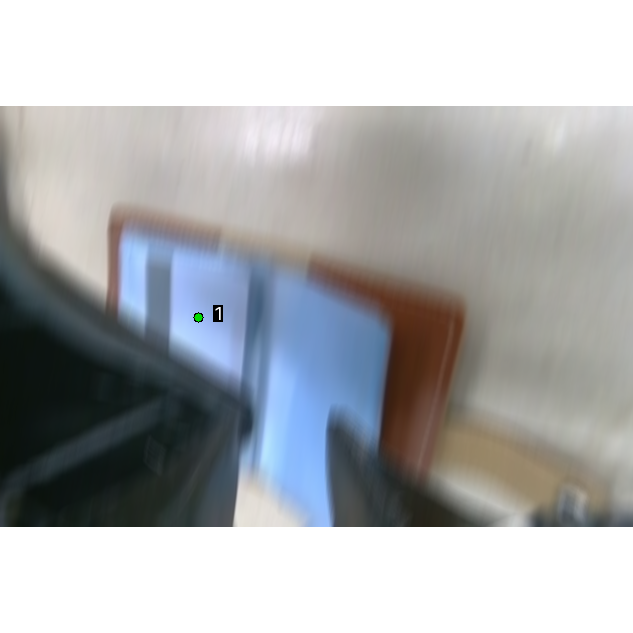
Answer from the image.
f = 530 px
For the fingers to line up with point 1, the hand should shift 3.4 centimetres to the left.
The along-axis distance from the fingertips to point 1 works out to 7.0 centimetres.
